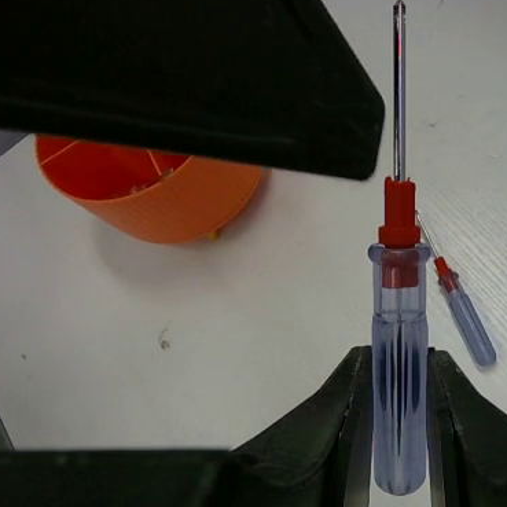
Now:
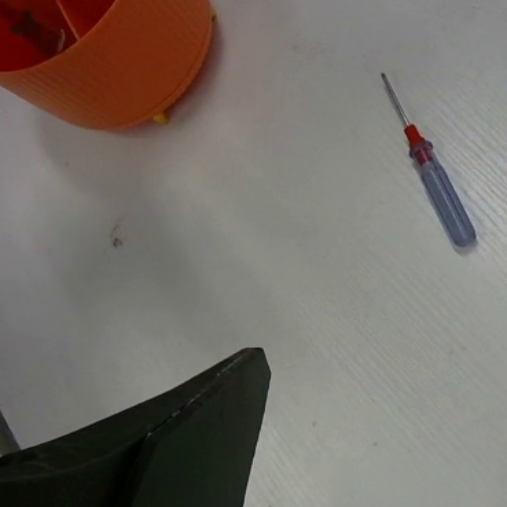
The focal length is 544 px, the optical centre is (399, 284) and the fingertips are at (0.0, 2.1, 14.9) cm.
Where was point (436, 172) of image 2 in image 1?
[462, 299]
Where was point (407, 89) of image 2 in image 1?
[435, 224]
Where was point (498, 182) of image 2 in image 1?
out of view
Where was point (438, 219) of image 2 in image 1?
[463, 340]
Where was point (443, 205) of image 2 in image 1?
[467, 329]
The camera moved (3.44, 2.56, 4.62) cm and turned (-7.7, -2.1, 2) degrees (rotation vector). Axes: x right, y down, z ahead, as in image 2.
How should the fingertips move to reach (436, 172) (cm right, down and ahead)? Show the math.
Same point in image 1: (462, 299)
Lens distortion: small
Corrected for the turn = (462, 299) rotated by (7.7, 2.1, -2) degrees = (482, 223)
Disparity in y = 223 − 172 = 51 px
Pixels from centre = 223 − 284 = -61 px
Depth = (focal length × move down − pixels from centre × move ahead) / disparity = (544 × 2.56 − (-61) × 4.62) / 51 = (1392.64 − (-281.82)) / 51 = 1674.46 / 51 = 32.8 cm
Right of the camera = (x − centre x) × depth / focal length = (436 − 399) × 32.8 / 544 = 2.2 cm
Down from the camera = (y − centre y) × depth / focal length = (172 − 284) × 32.8 / 544 = -6.8 cm
Offset = (right, down, depth) − fingertips = (2.2, -6.8, 32.8) − (0.0, 2.1, 14.9) = (2.2, -8.9, 17.9) cm
Would closing now pinch that exact spot? no
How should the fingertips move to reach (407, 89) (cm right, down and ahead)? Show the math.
Same point in image 1: (435, 224)
Lens distortion: small
Corrected for the turn = (435, 224) rotated by (7.7, 2.1, -2) degrees = (453, 147)
Disparity in y = 147 − 89 = 58 px
Pixels from centre = 147 − 284 = -137 px
Depth = (focal length × move down − pixels from centre × move ahead) / disparity = (544 × 2.56 − (-137) × 4.62) / 58 = (1392.64 − (-632.94)) / 58 = 2025.58 / 58 = 34.9 cm
Right of the camera = (x − centre x) × depth / focal length = (407 − 399) × 34.9 / 544 = 0.5 cm
Down from the camera = (y − centre y) × depth / focal length = (89 − 284) × 34.9 / 544 = -12.5 cm
Offset = (right, down, depth) − fingertips = (0.5, -12.5, 34.9) − (0.0, 2.1, 14.9) = (0.5, -14.6, 20.0) cm
Would closing now pinch that exact spot? no
